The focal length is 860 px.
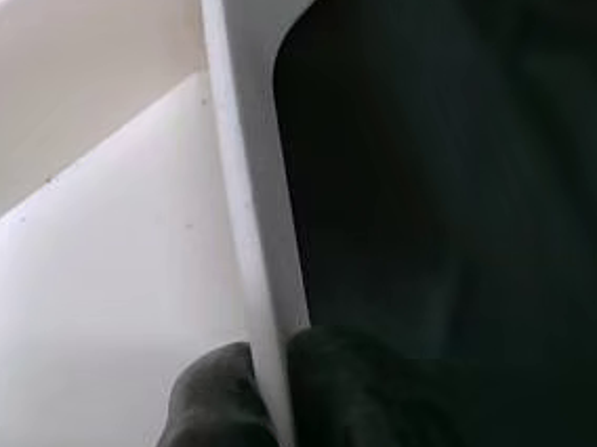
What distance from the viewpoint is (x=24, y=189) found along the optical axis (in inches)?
5.83

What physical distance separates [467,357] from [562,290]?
0.015 meters

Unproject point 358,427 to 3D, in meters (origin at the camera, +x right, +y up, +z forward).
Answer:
(0.005, -0.017, 0.069)

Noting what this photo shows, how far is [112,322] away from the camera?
0.139 meters

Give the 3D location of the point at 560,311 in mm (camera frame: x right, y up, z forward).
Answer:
(35, -12, 116)

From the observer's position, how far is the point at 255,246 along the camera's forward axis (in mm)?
93

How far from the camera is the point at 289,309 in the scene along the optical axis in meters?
0.090

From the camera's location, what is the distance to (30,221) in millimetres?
147

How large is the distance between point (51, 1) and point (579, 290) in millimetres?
92

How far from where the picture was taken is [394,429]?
0.226 ft

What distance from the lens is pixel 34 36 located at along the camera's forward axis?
0.139m

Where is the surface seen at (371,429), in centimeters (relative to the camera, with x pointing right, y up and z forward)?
(0.6, -1.7, 6.9)

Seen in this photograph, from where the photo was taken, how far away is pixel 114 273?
14.1cm

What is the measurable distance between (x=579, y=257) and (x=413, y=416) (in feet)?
0.207

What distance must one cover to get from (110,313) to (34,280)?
15 millimetres

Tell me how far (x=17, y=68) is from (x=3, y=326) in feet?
0.143

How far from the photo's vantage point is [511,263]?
130mm
